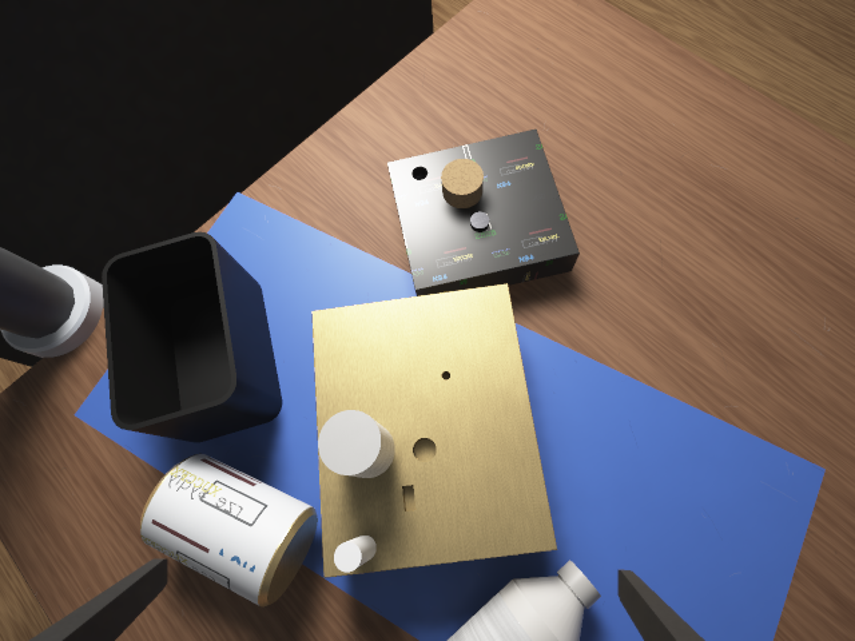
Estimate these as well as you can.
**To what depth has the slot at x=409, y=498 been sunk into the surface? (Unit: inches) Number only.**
0.3

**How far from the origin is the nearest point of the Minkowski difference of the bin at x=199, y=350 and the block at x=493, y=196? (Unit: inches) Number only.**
5.6

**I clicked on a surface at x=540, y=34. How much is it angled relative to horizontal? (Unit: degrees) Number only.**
0

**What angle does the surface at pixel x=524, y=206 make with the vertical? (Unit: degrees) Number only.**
90

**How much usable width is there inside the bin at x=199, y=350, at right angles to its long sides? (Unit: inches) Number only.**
3.4

